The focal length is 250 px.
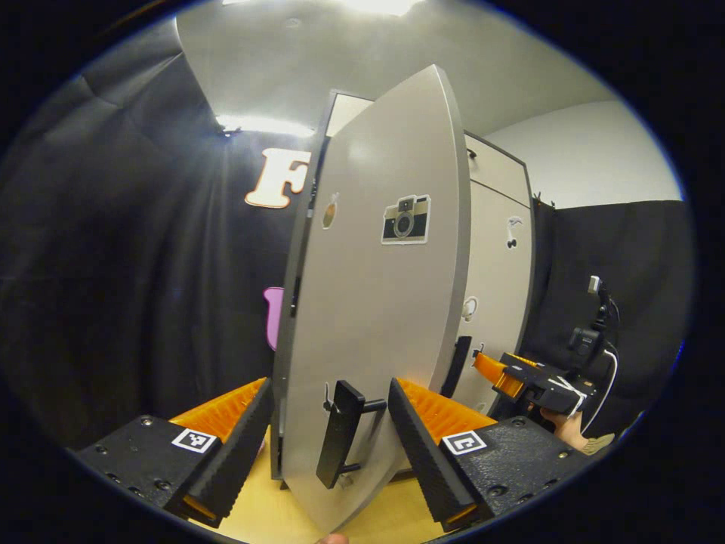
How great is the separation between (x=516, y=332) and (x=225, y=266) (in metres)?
0.899

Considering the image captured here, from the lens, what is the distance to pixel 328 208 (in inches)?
12.27

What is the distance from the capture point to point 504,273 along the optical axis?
0.420m

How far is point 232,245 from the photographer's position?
2.485 feet

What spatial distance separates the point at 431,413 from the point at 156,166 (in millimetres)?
767

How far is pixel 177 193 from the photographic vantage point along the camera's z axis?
545 mm

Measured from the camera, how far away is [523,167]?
0.481 metres

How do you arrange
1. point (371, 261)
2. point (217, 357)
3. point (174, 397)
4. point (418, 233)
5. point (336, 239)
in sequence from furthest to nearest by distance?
1. point (217, 357)
2. point (174, 397)
3. point (336, 239)
4. point (371, 261)
5. point (418, 233)

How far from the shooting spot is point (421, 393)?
0.385 ft

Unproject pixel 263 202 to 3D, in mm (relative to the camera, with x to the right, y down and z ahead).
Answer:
(-357, -291, 796)

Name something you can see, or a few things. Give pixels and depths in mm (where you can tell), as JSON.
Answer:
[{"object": "shoe cabinet", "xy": [501, 249], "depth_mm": 418}, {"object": "light wooden worktop", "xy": [274, 514]}, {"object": "dark bar handle", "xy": [337, 432]}]

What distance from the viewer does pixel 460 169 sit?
12.9cm

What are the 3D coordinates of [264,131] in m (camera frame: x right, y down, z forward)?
(-0.399, -0.694, 0.814)

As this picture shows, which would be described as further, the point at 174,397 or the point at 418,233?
the point at 174,397

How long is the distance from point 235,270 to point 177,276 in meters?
0.215

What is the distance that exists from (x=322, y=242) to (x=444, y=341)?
0.226m

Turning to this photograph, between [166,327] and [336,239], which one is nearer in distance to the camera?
[336,239]

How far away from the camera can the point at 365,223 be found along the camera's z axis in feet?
0.716
